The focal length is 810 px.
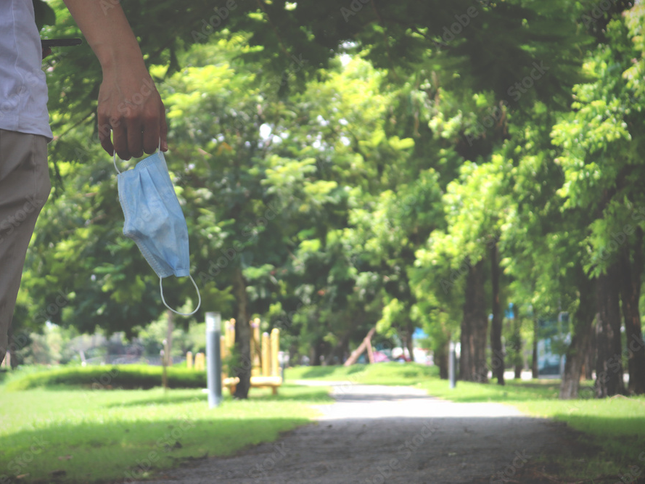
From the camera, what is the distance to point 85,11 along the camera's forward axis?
210 centimetres

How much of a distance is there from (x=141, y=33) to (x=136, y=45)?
14.4ft

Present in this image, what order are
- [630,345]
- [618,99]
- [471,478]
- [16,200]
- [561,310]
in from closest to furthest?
1. [16,200]
2. [471,478]
3. [618,99]
4. [630,345]
5. [561,310]

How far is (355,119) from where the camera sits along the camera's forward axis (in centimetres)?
1849

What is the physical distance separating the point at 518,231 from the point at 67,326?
23.9 metres

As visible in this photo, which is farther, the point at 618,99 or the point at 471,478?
the point at 618,99

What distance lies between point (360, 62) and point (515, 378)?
67.3 ft

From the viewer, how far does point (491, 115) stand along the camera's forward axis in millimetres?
15108

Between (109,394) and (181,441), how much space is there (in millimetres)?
13929

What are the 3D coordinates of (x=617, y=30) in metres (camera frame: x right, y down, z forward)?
(3.60, -2.58, 9.91)

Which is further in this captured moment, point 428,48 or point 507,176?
point 507,176

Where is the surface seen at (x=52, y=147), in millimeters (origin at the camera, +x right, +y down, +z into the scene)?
(-2617, -915, 7777)

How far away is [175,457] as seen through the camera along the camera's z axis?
23.4 feet

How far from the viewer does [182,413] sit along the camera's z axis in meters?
11.8

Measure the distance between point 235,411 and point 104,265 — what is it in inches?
163

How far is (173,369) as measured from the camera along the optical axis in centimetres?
2788

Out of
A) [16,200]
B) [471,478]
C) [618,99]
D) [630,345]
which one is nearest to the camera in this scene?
[16,200]

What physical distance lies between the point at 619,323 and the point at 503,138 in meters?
6.86

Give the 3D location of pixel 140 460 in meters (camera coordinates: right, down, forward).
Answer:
(-1.54, 1.84, 6.79)

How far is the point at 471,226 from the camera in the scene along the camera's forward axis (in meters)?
18.6

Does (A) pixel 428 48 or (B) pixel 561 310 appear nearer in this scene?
(A) pixel 428 48

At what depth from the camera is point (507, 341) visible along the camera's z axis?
3245cm

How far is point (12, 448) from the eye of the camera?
747 cm
